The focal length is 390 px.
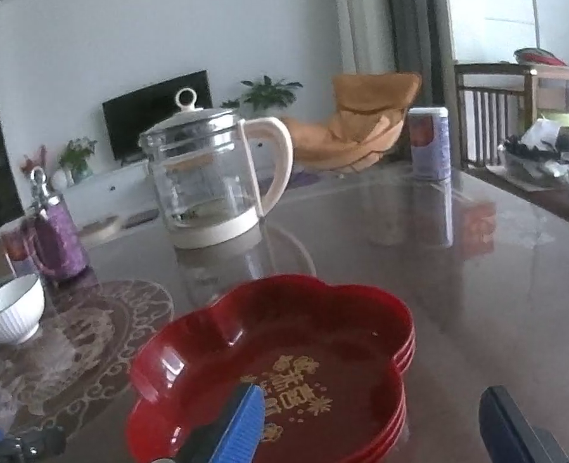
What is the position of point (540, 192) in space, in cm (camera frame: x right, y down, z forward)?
(50.5, -9.5, 66.4)

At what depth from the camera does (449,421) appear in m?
0.198

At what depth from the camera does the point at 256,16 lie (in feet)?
9.091

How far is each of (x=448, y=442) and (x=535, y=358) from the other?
0.097 m

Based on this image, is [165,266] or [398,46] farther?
[398,46]

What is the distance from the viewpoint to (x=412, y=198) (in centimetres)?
57.0

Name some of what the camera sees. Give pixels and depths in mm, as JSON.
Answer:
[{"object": "can", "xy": [430, 141], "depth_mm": 596}]

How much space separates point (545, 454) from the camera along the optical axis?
61 mm

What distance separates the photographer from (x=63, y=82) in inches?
107.06

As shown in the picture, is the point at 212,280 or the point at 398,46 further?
the point at 398,46

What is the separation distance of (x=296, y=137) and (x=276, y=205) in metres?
1.432

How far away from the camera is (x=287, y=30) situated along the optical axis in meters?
2.832

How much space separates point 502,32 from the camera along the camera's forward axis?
2.114 metres

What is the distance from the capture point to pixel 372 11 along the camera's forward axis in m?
2.464

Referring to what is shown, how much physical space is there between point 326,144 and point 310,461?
1.888m

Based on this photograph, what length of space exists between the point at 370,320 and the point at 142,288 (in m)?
0.334

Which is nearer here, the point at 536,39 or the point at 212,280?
the point at 212,280

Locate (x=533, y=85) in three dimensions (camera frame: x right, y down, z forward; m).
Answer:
(1.124, -0.747, 1.502)
